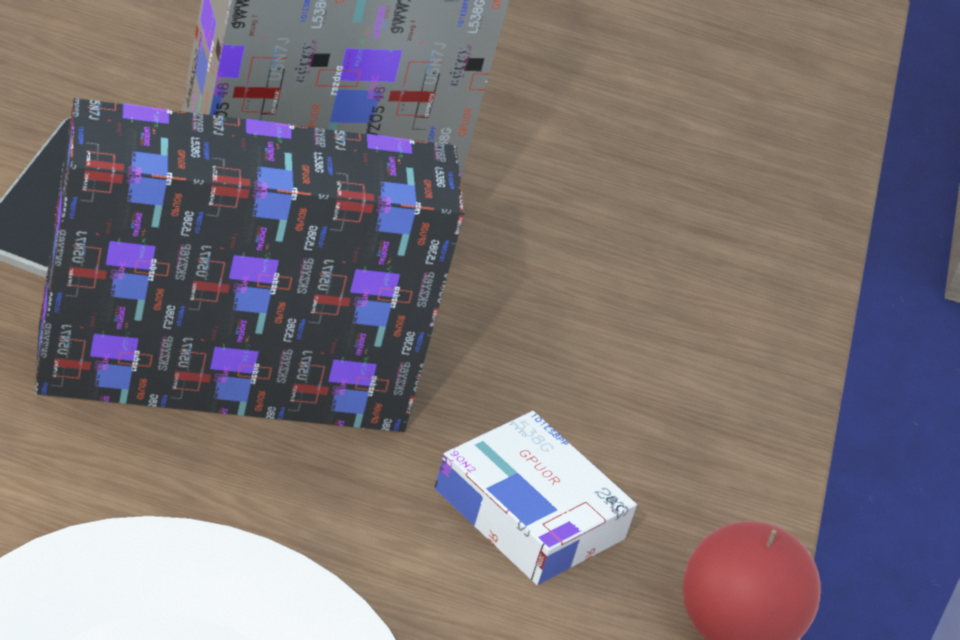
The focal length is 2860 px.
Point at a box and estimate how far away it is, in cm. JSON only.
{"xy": [245, 266], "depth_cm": 151.3}
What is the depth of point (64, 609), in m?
1.436
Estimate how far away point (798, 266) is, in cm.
179.8
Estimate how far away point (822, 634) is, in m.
2.579
